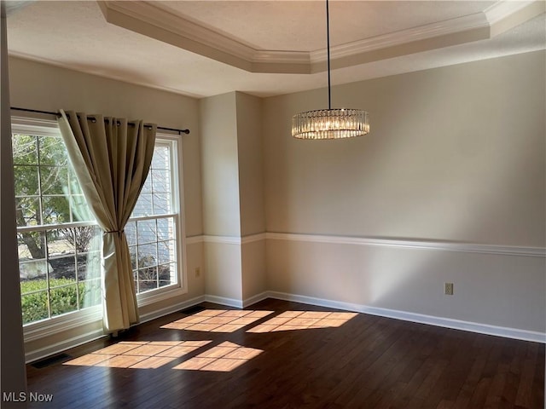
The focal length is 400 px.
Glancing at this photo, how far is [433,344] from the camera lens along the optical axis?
344 cm

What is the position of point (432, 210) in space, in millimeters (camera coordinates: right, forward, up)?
(1571, 3885, -63)

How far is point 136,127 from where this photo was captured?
156 inches

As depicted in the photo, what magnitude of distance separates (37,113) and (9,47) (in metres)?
0.53

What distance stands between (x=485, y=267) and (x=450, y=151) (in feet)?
3.68

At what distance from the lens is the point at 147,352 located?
343cm

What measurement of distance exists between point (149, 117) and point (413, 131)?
109 inches

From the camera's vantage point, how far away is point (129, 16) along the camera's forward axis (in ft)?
8.97

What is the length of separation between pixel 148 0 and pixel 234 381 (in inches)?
108

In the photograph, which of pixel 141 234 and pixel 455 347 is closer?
pixel 455 347

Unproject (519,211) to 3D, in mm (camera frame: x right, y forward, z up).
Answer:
(2153, 3461, -63)

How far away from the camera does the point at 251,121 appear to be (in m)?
4.77

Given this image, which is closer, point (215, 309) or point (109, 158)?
point (109, 158)

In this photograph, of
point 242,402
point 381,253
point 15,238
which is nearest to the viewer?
point 15,238

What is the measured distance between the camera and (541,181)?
336cm

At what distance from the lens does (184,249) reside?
184 inches

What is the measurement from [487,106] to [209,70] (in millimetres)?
2570

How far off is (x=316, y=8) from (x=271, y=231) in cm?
278

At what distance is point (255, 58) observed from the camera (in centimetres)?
382

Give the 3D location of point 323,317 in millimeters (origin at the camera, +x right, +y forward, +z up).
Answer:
(541, 4215, -1204)

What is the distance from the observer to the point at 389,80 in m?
4.06

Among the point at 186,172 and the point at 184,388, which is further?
the point at 186,172

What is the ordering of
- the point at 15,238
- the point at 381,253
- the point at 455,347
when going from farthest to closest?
the point at 381,253 → the point at 455,347 → the point at 15,238
